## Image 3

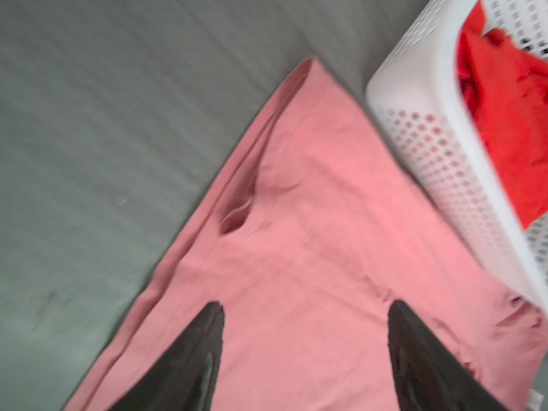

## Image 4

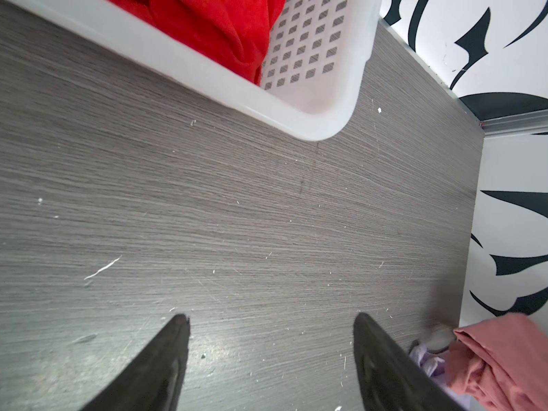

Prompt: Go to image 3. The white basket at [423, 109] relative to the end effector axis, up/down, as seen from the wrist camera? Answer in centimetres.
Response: 4.6 cm up

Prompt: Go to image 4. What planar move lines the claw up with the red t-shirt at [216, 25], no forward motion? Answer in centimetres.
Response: 3.3 cm to the left, then 11.5 cm up

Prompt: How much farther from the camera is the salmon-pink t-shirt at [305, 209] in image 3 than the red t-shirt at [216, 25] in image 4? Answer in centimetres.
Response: 6.0 cm

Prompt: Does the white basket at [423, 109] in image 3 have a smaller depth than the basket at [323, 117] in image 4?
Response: No

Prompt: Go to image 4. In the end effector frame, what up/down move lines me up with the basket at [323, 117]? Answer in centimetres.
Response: 6.7 cm up

